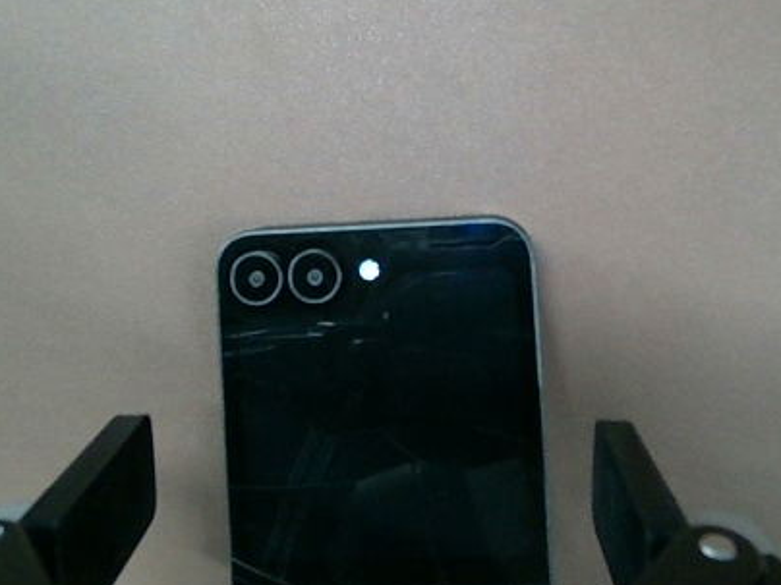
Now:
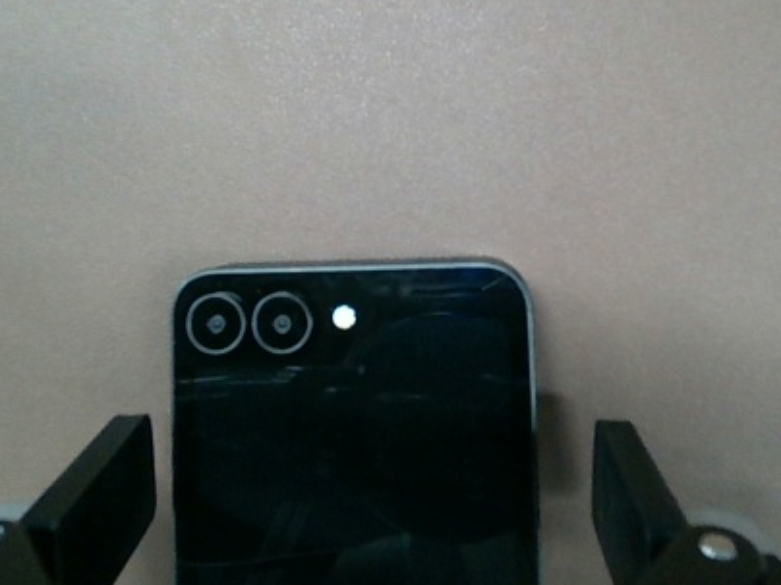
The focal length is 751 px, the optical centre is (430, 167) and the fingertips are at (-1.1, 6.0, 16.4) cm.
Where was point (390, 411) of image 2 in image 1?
[410, 361]
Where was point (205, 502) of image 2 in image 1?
[251, 434]
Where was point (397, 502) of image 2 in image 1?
[412, 434]
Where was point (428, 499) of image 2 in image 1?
[446, 427]
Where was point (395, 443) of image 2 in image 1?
[416, 380]
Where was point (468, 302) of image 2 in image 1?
[478, 254]
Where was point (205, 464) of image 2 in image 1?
[250, 402]
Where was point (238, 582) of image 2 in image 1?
[283, 502]
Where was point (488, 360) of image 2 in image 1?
[497, 312]
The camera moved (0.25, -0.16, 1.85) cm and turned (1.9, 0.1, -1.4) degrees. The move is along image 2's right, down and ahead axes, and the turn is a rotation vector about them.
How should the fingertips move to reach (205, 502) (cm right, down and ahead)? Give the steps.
Same point in image 1: (251, 434)
Lens distortion: small
With the camera's turn undone = (251, 434) rotated by (-1.9, -0.1, 1.4) degrees = (241, 458)
Shift in y = 458 - 502 = -44 px
Pixels from centre = 458 - 167 = 291 px
Depth = (focal length * move down - pixels from centre * move ahead) / shift = (751 * (-0.16) - 291 * 1.85) / (-44) = (-120.16 - 538.35) / (-44) = -658.51 / (-44) = 15.0 cm
Right of the camera = (x - centre x) * depth / focal length = (205 - 430) * 15.0 / 751 = -4.5 cm
Down from the camera = (y - centre y) * depth / focal length = (502 - 167) * 15.0 / 751 = 6.7 cm
Offset = (right, down, depth) - fingertips = (-4.5, 6.7, 15.0) - (-1.1, 6.0, 16.4) = (-3.4, 0.7, -1.4) cm
Would the fingertips close on that exact spot? maybe
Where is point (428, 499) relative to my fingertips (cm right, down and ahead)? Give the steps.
Same point in image 1: (446, 427)
Lens distortion: small
With the camera's turn undone = (446, 427) rotated by (-1.9, -0.1, 1.4) degrees = (438, 456)
Shift in y = 456 - 499 = -43 px
Pixels from centre = 456 - 167 = 289 px
Depth = (focal length * move down - pixels from centre * move ahead) / shift = (751 * (-0.16) - 289 * 1.85) / (-43) = (-120.16 - 534.65) / (-43) = -654.81 / (-43) = 15.2 cm
Right of the camera = (x - centre x) * depth / focal length = (428 - 430) * 15.2 / 751 = 0.0 cm
Down from the camera = (y - centre y) * depth / focal length = (499 - 167) * 15.2 / 751 = 6.7 cm
Offset = (right, down, depth) - fingertips = (0.0, 6.7, 15.2) - (-1.1, 6.0, 16.4) = (1.1, 0.7, -1.2) cm
Would the fingertips close on that exact spot? yes
